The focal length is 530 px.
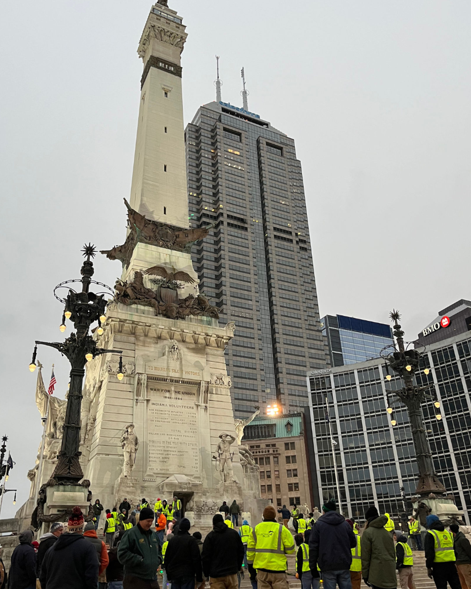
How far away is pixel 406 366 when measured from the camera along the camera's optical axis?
24.7m

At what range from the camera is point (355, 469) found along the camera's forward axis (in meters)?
69.2

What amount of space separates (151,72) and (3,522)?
3593 cm

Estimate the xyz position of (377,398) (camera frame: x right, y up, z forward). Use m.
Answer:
(18.41, -13.46, 69.72)

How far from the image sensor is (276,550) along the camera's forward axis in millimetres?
8332

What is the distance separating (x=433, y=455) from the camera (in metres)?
66.0

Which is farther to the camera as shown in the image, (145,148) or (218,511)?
(145,148)

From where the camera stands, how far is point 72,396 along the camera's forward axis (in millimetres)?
17622

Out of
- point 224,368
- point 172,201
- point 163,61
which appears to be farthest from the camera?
point 163,61

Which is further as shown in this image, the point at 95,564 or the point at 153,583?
the point at 153,583

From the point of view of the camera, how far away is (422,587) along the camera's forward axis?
15.8 metres

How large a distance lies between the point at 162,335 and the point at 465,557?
21.1 meters

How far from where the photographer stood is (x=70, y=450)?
676 inches

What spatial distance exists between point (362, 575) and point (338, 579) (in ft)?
2.00

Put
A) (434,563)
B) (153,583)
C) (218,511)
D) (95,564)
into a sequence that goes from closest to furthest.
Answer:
(95,564) → (153,583) → (434,563) → (218,511)

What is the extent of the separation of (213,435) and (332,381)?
1883 inches

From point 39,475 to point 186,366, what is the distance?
9271 mm

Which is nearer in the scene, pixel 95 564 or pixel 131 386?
pixel 95 564

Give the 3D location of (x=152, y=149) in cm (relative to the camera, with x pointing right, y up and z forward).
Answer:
(-625, 1087, 3993)

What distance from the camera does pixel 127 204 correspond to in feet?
113

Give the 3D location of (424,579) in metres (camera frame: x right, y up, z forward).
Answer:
(6.09, -9.17, 17.32)

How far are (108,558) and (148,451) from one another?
18520 mm

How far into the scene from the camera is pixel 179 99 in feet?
144
